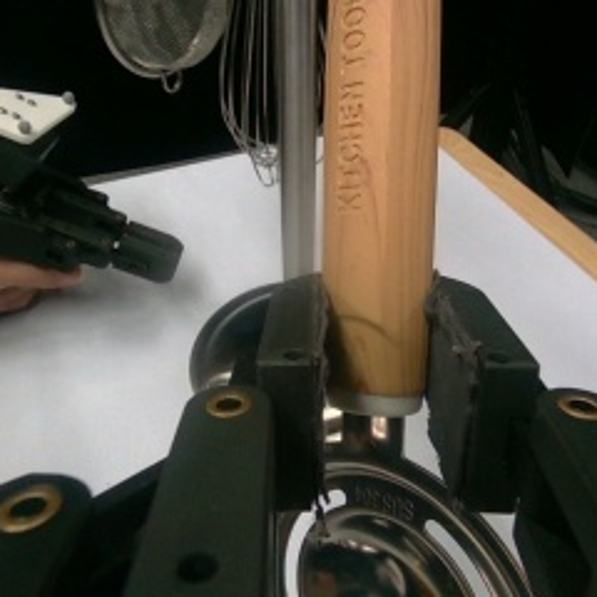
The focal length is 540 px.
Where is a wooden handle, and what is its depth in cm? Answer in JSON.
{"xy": [381, 70], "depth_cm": 9.5}
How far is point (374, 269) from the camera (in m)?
0.097
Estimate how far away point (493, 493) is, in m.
0.080
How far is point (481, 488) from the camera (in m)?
0.080
